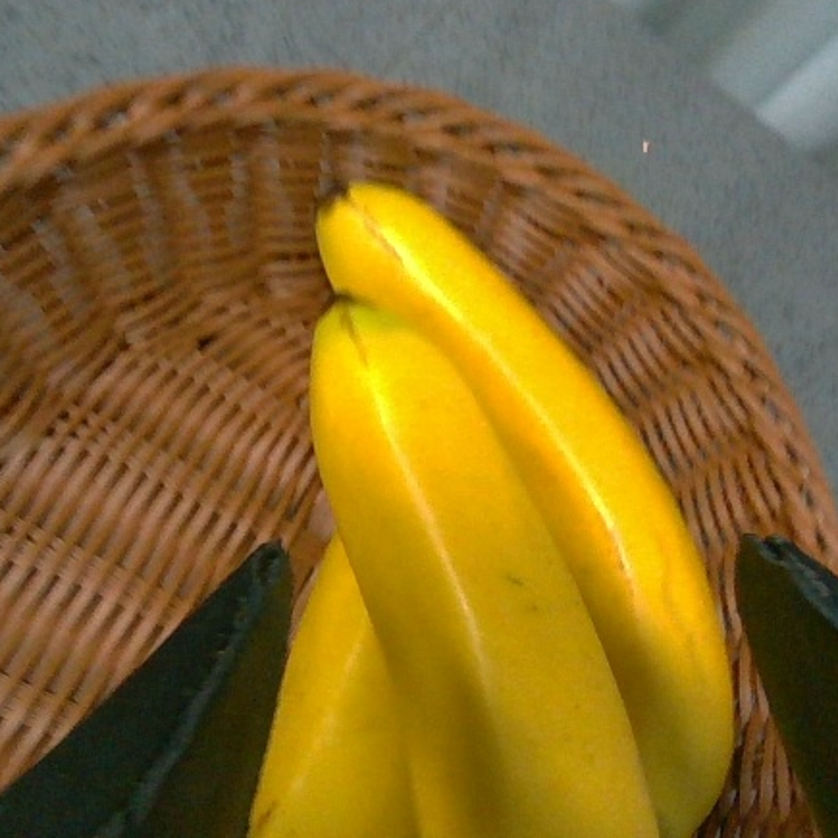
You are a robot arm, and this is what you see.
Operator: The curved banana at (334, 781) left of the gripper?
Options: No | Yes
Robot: Yes
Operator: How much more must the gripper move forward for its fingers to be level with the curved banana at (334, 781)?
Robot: 0.6 in
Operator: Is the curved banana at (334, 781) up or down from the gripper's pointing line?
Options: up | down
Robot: down
